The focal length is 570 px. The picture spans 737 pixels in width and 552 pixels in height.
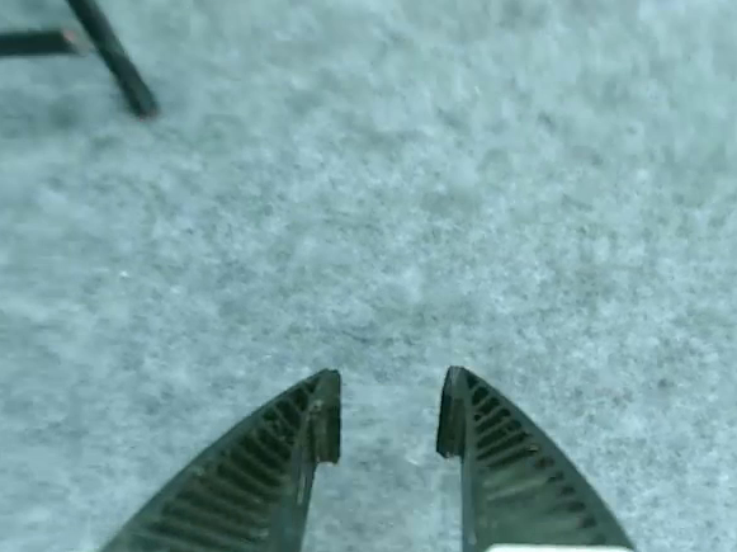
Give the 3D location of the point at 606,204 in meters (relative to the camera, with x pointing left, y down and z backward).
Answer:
(-0.057, -0.017, -0.135)

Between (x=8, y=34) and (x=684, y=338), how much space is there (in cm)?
17.0

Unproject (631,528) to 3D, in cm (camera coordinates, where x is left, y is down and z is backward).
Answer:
(-6.3, 6.1, -13.5)

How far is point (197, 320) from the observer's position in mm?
134

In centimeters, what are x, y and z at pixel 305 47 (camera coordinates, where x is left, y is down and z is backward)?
(1.5, -5.3, -13.5)

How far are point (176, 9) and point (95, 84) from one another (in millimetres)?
25

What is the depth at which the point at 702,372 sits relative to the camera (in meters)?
0.135

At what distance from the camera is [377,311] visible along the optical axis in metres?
0.134

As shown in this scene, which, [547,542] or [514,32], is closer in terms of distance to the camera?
[547,542]

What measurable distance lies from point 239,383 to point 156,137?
60 millimetres

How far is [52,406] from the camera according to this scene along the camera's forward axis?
13.4cm

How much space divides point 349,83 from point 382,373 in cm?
6.8

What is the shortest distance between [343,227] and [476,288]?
35 millimetres

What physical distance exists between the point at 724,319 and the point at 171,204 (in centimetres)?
13.3

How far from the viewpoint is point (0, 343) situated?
134mm

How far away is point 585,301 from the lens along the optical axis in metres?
0.135

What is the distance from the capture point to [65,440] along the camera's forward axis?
13.3cm

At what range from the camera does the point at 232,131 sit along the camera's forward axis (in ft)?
0.441

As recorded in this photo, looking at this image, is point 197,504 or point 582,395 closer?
point 197,504

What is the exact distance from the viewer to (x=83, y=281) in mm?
134
